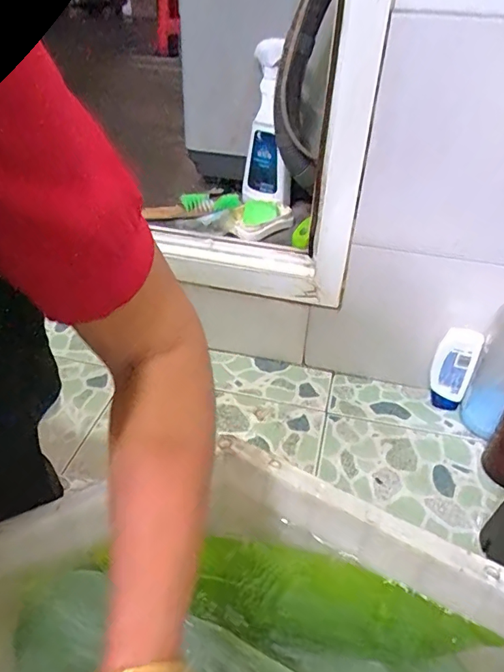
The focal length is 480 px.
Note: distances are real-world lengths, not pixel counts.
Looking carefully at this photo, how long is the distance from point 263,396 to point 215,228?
0.267 metres

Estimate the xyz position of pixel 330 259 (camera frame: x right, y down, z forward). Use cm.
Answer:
(10.7, -10.3, 65.6)

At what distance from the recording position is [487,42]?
15.67 inches

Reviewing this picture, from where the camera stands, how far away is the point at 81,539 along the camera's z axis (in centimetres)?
42.5

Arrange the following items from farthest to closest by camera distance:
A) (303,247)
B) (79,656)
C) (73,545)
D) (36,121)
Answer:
(303,247) > (73,545) > (79,656) > (36,121)

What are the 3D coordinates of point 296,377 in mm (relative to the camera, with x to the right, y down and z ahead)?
(68, 64, 747)

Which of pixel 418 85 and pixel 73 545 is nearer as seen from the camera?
pixel 73 545

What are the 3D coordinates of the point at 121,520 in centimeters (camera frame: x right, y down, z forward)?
(-7.3, 10.3, 27.0)

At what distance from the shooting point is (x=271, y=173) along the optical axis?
83.1 cm

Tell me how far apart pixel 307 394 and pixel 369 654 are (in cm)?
36.6

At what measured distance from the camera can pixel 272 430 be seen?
660 mm

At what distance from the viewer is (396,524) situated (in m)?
0.415

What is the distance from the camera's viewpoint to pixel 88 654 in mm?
381

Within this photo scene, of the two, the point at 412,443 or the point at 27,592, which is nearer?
the point at 27,592

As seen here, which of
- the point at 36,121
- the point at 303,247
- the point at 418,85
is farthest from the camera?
the point at 303,247

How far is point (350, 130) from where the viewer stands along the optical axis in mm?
558

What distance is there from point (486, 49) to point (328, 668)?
0.522 meters

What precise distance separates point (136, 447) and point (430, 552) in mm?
271

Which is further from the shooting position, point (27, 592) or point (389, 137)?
point (389, 137)

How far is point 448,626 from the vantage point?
400 millimetres

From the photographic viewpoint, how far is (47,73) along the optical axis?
0.225 meters

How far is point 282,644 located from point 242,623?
0.036 metres

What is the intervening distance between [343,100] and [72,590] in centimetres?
56.4
